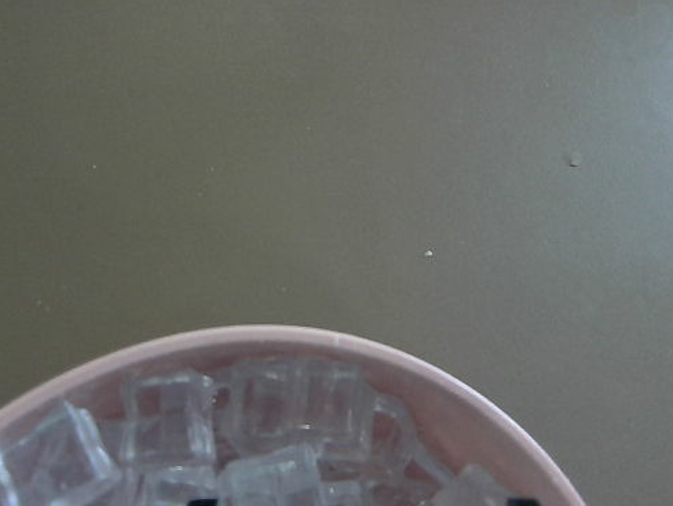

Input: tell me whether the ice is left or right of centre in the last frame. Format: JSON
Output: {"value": "left"}
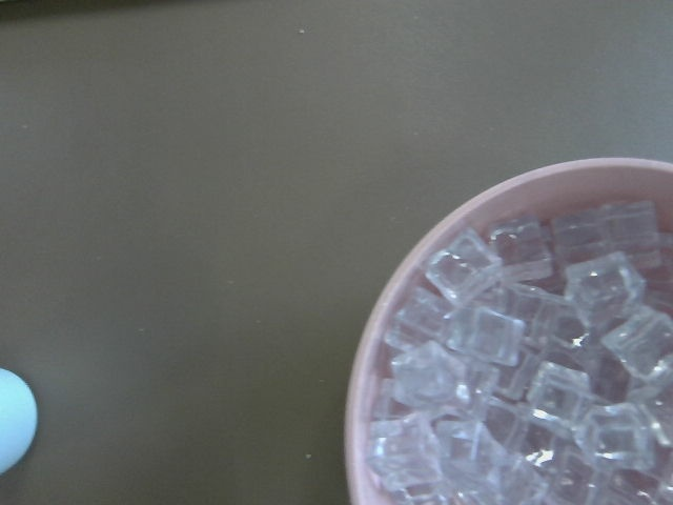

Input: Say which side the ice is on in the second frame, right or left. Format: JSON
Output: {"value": "right"}
